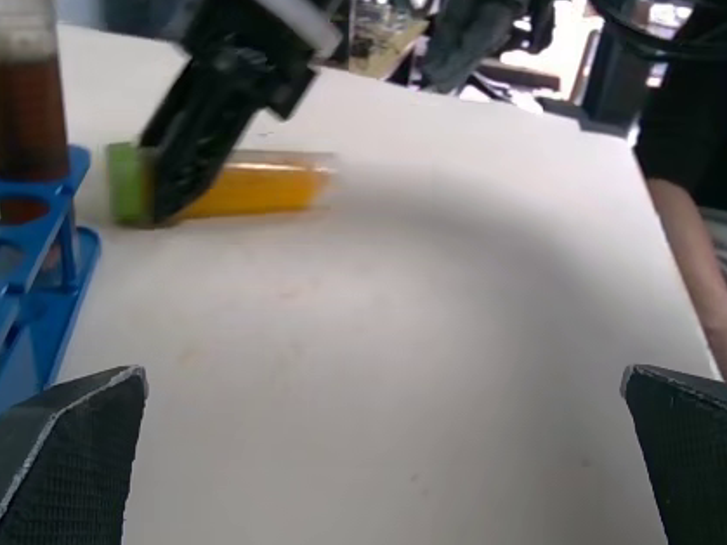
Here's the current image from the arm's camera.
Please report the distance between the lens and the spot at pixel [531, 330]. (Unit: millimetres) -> about 291 mm
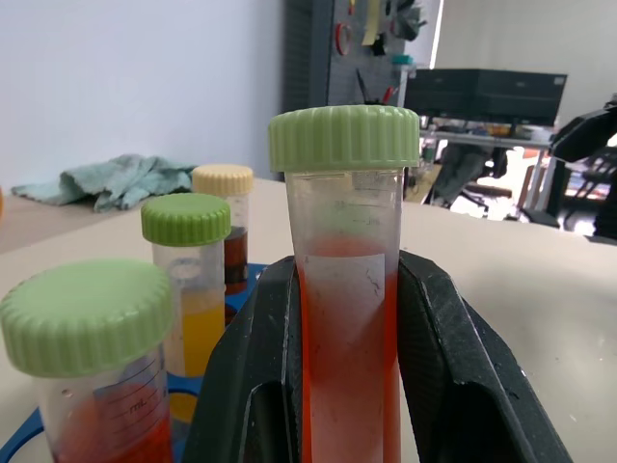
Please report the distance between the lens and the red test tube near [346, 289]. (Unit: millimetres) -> about 82 mm
